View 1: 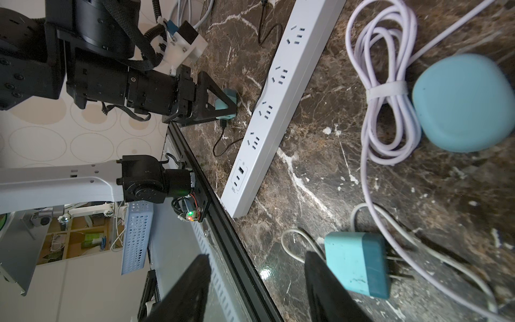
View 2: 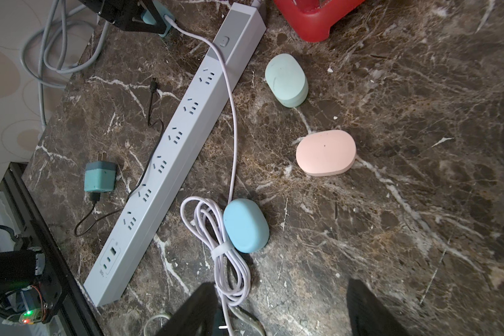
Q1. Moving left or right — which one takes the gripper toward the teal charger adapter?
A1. left

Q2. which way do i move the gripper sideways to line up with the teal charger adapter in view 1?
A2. right

